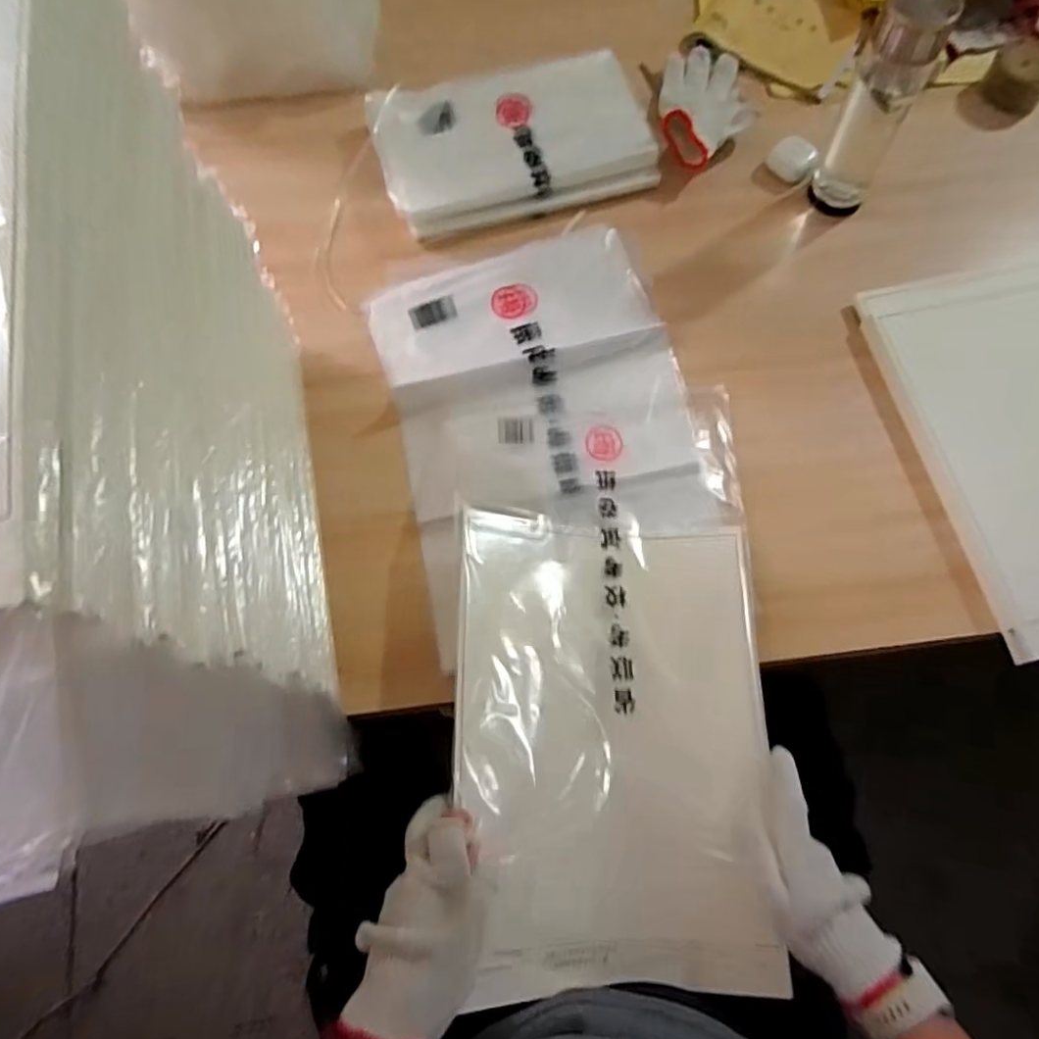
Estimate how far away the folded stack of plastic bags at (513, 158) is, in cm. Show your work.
Edges: (381, 173), (643, 110)
Real size: about 30.8 cm
Apparent size = sqrt((643 - 381)^2 + (173 - 110)^2) = 269 px
Focal length: about 620 px
Depth = focal length * real size / apparent size = 620 * 30.8 / 269 = 71.0 cm
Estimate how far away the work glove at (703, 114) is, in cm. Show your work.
Edges: (700, 43), (700, 169)
Real size: about 14.6 cm
Apparent size = 169 - 43 = 126 px
Depth = focal length * real size / apparent size = 620 * 14.6 / 126 = 71.8 cm
